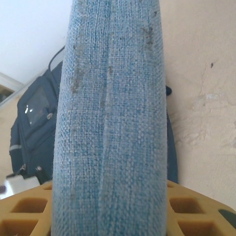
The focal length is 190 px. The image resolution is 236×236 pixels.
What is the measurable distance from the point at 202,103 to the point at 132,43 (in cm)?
28.1

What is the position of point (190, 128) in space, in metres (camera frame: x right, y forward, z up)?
(0.111, 0.305, -0.016)

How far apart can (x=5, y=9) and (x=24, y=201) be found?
1.988 feet

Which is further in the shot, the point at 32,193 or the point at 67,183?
the point at 32,193

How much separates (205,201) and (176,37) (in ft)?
1.21

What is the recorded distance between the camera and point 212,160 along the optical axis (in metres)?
0.27

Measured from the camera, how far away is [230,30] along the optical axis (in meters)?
0.32

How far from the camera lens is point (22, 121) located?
46.3cm

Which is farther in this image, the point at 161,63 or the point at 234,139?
the point at 234,139

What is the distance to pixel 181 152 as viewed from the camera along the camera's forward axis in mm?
300

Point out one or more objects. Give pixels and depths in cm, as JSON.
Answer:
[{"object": "blue cloth pouch", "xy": [109, 98], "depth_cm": 5.4}]

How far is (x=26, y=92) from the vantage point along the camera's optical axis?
505 mm

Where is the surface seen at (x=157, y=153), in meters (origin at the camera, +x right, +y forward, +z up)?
(0.010, 0.052, -0.009)

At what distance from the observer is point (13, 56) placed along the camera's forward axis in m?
0.65

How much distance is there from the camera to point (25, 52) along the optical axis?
0.64 meters

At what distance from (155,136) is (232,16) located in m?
0.37

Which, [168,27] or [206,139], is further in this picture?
[168,27]

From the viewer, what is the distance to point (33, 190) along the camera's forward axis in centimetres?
7.5
